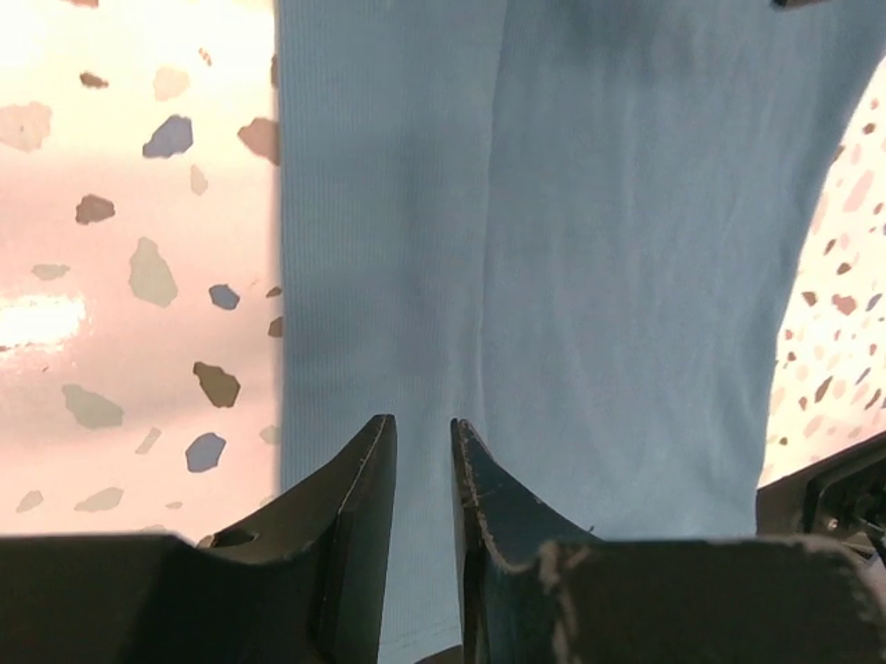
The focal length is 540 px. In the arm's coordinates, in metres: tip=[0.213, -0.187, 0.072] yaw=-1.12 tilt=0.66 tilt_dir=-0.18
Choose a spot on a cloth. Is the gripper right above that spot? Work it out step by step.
Cloth: pixel (548, 204)
Where the gripper would land: (358, 352)
Offset right in the picture ≈ 0.081 m
Offset up in the picture ≈ 0.052 m
Picture right, in the arm's axes = (cos(yaw), sin(yaw)) = (cos(-1.12), sin(-1.12)) = (0.436, -0.900)
Picture up, in the arm's axes = (-sin(yaw), cos(yaw)) = (0.900, 0.436)
Move = offset right × picture right + offset up × picture up = 0.081 × (0.436, -0.900) + 0.052 × (0.900, 0.436) = (0.082, -0.050) m
New position = tip + move = (0.213, -0.187) + (0.082, -0.050) = (0.295, -0.237) m
Distance to move = √(0.082² + (-0.050)²) = 0.096 m
Lined up (within 0.02 m)? 0.096 ≥ 0.02, so no
